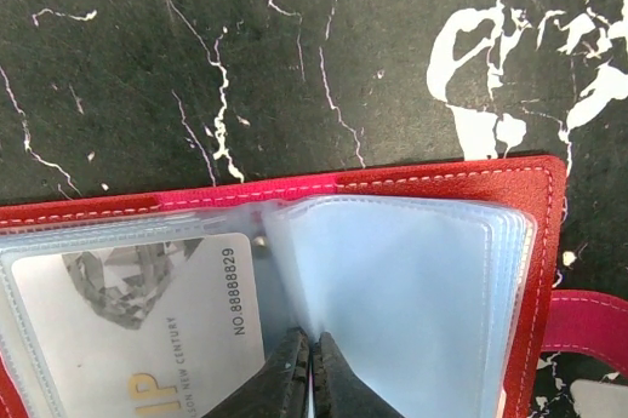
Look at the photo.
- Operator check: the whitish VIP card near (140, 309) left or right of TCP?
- left
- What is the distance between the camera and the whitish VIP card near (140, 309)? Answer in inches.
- 5.0 inches
